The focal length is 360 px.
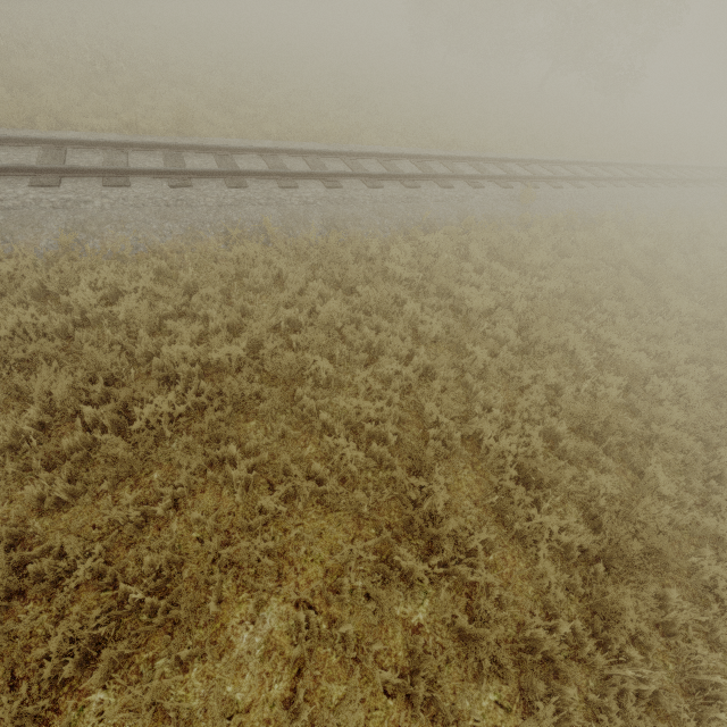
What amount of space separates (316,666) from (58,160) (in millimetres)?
10484

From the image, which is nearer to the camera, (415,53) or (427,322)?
(427,322)

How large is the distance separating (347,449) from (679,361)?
713cm

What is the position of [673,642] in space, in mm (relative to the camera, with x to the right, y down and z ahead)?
(3476, 3132, 4082)

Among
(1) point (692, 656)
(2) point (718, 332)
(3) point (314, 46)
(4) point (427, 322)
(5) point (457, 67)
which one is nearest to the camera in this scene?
(1) point (692, 656)

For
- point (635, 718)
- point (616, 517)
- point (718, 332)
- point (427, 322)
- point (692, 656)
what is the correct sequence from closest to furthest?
point (635, 718) → point (692, 656) → point (616, 517) → point (427, 322) → point (718, 332)

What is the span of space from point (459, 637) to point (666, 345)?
7484 millimetres

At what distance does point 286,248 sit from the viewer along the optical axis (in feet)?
26.7

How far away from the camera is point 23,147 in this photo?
26.6 ft

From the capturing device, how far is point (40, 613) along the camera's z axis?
11.3 feet

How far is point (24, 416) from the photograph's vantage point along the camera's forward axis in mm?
4398

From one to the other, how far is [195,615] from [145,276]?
5058 mm

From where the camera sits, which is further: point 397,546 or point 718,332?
point 718,332

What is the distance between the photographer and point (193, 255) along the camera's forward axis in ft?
23.4

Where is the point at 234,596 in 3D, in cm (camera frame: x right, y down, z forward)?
(-136, 246, 383)

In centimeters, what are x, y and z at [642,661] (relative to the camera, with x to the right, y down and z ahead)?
(313, 335, 409)

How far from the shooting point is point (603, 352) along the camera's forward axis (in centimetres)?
762

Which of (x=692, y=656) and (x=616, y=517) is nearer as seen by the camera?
(x=692, y=656)

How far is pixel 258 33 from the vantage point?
958 inches

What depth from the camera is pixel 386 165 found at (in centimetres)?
1127

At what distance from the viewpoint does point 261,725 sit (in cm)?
323
